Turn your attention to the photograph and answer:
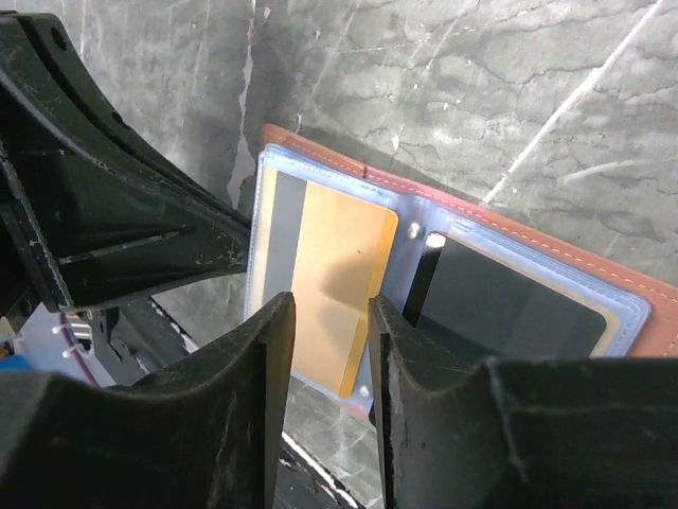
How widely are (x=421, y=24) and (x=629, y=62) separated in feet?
0.194

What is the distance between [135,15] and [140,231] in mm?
150

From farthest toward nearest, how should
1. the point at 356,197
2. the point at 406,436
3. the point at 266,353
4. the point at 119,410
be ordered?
the point at 356,197, the point at 266,353, the point at 406,436, the point at 119,410

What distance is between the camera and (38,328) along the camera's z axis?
1.835 ft

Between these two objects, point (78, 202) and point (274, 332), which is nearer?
point (274, 332)

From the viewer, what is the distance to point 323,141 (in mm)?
163

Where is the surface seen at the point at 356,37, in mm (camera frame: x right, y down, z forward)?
(3, -74, 143)

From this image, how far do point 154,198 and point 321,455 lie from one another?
0.145m

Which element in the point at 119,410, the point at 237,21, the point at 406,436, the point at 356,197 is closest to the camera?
the point at 119,410

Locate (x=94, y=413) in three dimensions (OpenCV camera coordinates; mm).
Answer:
(-25, 16, 42)

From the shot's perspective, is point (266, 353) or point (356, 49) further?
point (356, 49)

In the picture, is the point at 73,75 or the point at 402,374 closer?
the point at 402,374

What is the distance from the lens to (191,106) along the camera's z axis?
0.216m

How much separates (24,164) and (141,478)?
0.127m

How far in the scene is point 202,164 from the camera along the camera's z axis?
0.221 metres

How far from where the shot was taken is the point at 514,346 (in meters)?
0.118

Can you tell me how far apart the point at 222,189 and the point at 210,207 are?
0.154 feet

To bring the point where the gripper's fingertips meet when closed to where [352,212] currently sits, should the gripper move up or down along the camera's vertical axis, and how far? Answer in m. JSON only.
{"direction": "up", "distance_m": 0.030}

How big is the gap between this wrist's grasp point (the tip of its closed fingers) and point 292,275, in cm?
2.5

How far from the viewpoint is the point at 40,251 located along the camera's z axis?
14.6 centimetres

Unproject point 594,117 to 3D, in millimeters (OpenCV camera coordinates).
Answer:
(62, -34, 104)

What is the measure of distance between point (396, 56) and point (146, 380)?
118mm

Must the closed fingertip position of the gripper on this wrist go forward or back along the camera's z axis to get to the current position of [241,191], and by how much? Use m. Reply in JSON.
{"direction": "forward", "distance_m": 0.055}

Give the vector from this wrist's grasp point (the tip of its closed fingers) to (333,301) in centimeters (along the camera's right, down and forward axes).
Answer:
(-0.2, 0.2, 0.9)

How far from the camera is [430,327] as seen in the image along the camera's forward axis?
0.446 feet

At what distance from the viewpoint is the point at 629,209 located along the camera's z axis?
10.3 centimetres

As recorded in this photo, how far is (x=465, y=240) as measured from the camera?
12.2cm
